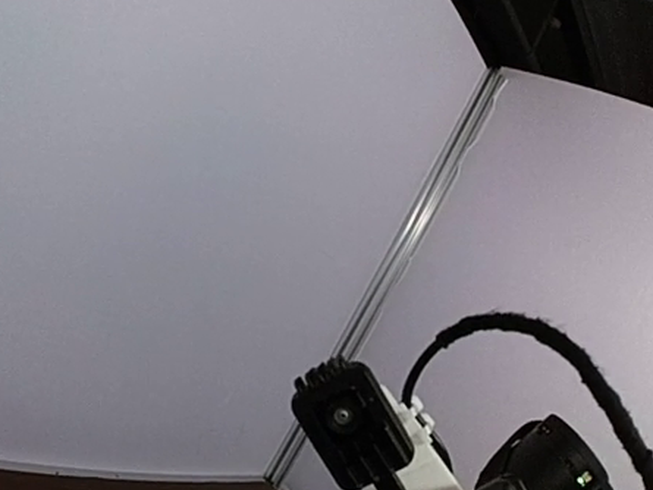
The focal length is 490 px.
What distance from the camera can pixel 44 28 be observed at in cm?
42.3

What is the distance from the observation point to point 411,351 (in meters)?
0.864

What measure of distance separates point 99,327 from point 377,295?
1.725 ft

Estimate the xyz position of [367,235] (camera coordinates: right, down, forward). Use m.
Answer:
(0.074, -0.017, 0.889)

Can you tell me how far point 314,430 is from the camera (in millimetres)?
192

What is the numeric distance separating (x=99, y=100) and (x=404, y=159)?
55.8 centimetres

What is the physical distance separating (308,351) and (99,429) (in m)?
0.399

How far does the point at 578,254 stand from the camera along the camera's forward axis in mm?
743

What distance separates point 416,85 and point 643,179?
1.419ft

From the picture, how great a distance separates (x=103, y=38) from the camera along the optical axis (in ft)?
1.544

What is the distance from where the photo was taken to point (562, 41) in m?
2.879

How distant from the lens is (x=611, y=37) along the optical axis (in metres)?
2.371

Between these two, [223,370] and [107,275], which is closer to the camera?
[107,275]

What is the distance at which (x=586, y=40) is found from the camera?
2.391 meters

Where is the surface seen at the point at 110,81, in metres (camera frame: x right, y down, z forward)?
(-0.239, -0.183, 0.494)

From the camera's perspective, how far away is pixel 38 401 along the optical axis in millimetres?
536

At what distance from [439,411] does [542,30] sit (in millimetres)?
2842

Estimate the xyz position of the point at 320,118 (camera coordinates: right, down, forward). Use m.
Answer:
(-0.009, -0.190, 0.724)

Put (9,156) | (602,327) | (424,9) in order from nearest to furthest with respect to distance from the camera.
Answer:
(9,156) < (602,327) < (424,9)

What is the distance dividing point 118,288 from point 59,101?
24.0cm

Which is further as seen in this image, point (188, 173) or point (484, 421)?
point (484, 421)

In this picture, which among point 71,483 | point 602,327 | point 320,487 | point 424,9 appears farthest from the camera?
point 320,487
